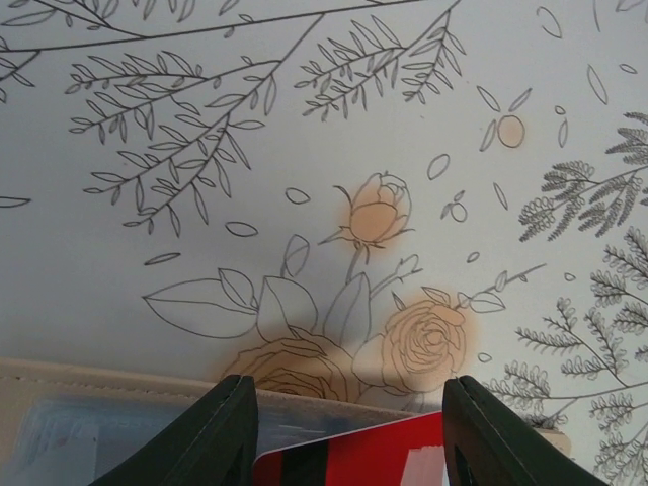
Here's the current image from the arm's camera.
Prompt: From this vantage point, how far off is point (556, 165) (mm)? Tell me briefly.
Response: Depth: 127 mm.

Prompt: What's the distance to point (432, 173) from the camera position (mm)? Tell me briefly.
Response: 117 mm, roughly.

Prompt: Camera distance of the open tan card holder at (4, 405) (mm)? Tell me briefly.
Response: The open tan card holder at (4, 405) sits about 96 mm away.

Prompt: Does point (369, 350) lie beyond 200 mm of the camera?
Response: nope

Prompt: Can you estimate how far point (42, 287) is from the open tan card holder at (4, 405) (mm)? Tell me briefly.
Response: They're about 27 mm apart.

